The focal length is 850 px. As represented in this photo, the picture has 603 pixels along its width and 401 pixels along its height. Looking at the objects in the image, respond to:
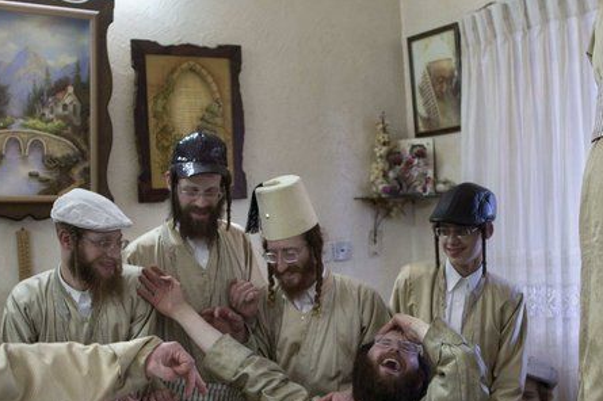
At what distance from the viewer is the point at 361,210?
212 inches

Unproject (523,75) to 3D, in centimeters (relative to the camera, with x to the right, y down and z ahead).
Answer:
(119, -67, 460)

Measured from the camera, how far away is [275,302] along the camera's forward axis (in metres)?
3.49

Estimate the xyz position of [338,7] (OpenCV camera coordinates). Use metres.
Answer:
(0.23, -1.19, 5.38)

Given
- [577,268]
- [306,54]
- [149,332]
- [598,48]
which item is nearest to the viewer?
[598,48]

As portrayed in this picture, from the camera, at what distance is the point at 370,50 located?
5481 mm

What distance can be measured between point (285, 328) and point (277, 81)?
2.13 metres

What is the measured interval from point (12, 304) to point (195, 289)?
735mm

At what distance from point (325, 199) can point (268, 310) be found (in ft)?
6.07

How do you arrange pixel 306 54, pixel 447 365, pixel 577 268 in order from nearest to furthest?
pixel 447 365
pixel 577 268
pixel 306 54

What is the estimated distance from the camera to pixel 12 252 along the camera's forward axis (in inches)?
168

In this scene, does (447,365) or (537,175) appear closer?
(447,365)

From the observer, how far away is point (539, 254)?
4.46m

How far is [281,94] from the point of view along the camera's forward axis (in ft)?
16.9

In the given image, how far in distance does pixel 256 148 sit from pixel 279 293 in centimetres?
170

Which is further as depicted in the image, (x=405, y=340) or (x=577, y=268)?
(x=577, y=268)

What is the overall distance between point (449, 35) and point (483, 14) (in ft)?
1.24

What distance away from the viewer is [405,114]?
5.57 metres

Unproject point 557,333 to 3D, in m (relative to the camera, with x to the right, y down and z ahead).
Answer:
(1.33, 0.69, 4.34)

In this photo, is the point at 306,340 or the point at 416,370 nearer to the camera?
the point at 416,370

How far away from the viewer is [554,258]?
4.41 meters

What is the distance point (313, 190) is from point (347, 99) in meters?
0.63

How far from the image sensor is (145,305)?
3367 mm
